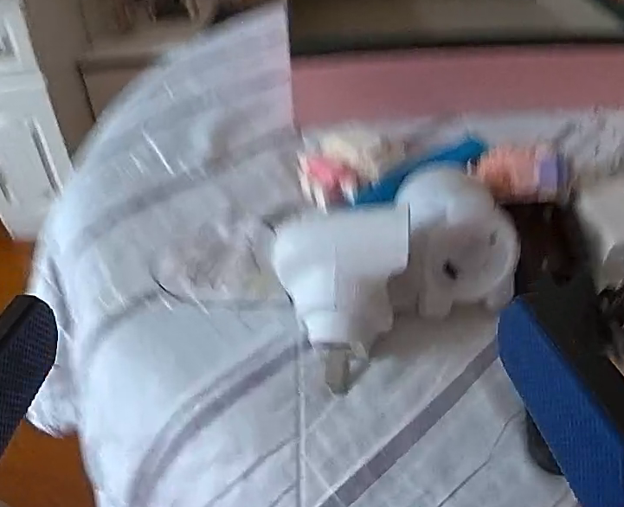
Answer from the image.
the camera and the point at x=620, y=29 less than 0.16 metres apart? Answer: No
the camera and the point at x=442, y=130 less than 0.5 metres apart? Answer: Yes
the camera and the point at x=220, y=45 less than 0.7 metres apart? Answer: Yes
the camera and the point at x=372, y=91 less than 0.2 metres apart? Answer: No
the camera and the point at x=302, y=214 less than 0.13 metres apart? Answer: No
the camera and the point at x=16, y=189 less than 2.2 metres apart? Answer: Yes
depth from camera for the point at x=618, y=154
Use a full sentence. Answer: The distance between the lens and the point at x=618, y=154 is 0.299 metres.
